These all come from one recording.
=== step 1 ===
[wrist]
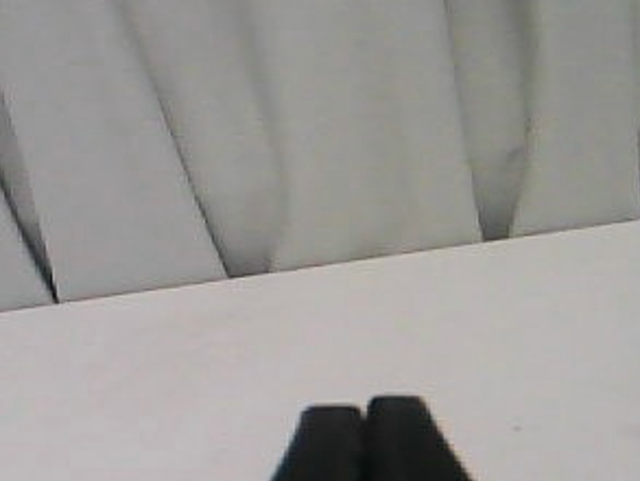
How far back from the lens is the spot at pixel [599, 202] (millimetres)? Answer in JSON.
{"estimate_mm": 663}

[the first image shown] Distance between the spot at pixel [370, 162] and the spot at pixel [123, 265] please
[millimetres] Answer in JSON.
{"estimate_mm": 169}

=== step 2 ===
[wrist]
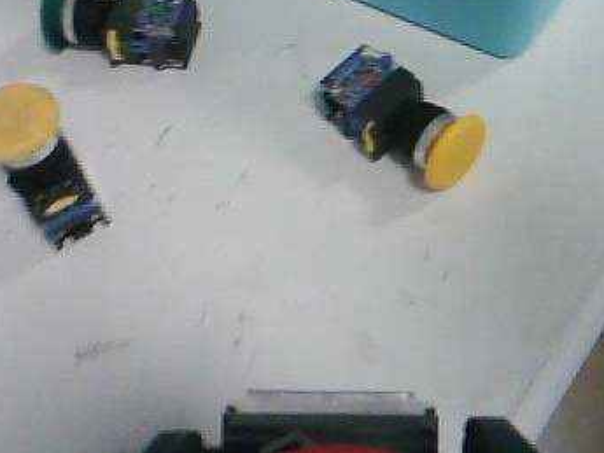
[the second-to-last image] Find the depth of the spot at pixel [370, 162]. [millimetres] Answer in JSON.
{"estimate_mm": 654}

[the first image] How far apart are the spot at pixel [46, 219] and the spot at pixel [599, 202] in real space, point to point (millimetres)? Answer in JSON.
{"estimate_mm": 341}

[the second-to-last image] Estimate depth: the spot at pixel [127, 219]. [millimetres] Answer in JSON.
{"estimate_mm": 667}

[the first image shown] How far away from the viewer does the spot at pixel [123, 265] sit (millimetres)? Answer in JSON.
{"estimate_mm": 683}

